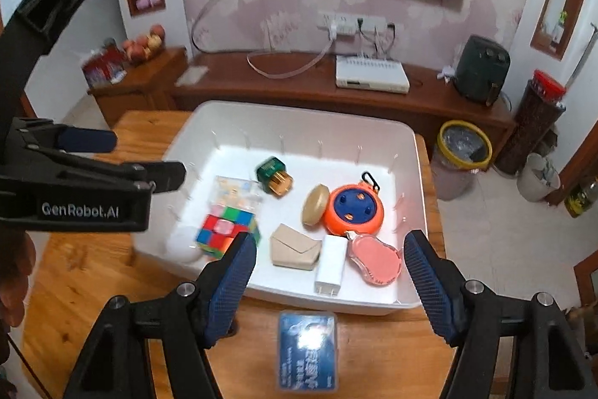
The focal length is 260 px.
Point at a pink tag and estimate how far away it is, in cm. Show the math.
Pixel: (377, 259)
Edge pixels: (361, 276), (380, 240)
Size in the image = √((380 − 361)² + (276 − 240)²) = 41 px
Real size ≈ 4.5 cm
Distance from the camera = focal length × real size / size in the image = 260 × 4.5 / 41 = 28.5 cm
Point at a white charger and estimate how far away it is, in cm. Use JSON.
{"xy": [330, 263], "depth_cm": 25.2}
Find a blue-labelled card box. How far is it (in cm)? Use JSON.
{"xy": [308, 351], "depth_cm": 19.8}
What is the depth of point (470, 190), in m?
1.21
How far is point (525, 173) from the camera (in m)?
1.16
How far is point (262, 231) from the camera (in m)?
0.32
